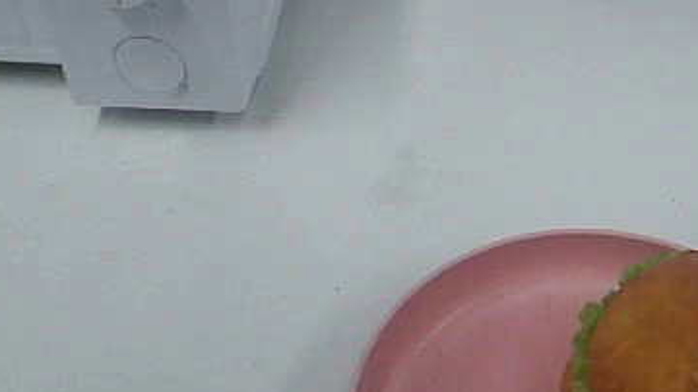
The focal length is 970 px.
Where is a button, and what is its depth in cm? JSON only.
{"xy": [148, 63], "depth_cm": 49.7}
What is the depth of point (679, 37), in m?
0.60
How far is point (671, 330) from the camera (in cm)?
32.2
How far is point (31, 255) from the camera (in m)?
0.47
